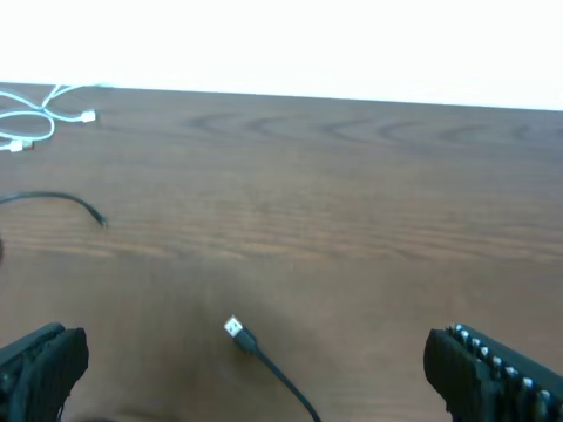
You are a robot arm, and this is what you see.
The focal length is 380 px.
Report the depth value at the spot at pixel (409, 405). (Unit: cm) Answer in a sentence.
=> Measured from the camera, the spot at pixel (409, 405) is 31.5 cm away.
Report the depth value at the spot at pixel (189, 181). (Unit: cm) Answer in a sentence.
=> Measured from the camera, the spot at pixel (189, 181) is 47.0 cm away.
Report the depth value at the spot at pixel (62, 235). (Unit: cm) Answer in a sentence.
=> Measured from the camera, the spot at pixel (62, 235) is 38.5 cm away.
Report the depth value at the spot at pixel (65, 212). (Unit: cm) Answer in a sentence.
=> Measured from the camera, the spot at pixel (65, 212) is 40.7 cm away.
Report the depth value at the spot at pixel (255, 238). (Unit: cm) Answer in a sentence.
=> Measured from the camera, the spot at pixel (255, 238) is 41.9 cm away.
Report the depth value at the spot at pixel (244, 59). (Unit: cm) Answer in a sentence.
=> Measured from the camera, the spot at pixel (244, 59) is 60.2 cm away.
